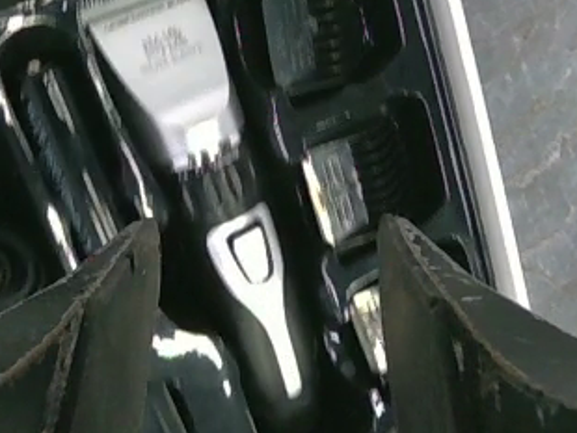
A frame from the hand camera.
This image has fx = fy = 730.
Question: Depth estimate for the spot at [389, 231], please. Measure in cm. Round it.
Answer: I'd say 14 centimetres.

